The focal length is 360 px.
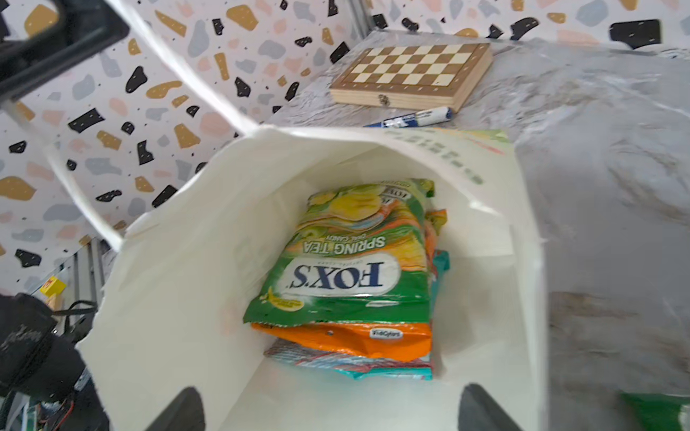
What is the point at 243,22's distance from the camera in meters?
0.69

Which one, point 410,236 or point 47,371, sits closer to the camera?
point 410,236

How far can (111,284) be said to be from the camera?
6.04 inches

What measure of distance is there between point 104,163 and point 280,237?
1.661ft

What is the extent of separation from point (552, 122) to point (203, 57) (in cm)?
60.3

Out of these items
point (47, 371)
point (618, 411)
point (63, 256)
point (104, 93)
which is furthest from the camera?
point (63, 256)

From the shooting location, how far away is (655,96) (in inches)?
15.41

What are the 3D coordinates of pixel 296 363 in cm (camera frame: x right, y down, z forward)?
(-3.9, 11.0, 28.8)

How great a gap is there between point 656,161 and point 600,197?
61 millimetres

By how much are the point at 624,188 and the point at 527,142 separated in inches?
4.25

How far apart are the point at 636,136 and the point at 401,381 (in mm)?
329

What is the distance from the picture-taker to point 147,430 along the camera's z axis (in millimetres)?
77

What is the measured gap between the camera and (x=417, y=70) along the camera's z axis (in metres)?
0.55

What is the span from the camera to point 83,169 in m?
0.62

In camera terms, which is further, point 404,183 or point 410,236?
point 404,183

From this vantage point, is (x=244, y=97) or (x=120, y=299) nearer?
(x=120, y=299)

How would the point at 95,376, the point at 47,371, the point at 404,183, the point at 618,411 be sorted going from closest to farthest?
the point at 95,376
the point at 618,411
the point at 404,183
the point at 47,371

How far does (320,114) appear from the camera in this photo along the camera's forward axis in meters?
0.64

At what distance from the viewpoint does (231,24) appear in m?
0.68

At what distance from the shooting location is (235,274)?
0.27 metres

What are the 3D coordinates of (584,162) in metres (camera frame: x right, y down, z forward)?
(0.244, -0.051, 0.373)

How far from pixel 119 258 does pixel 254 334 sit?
158 millimetres

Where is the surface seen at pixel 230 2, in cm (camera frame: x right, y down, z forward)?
(-22.2, -38.3, 66.3)
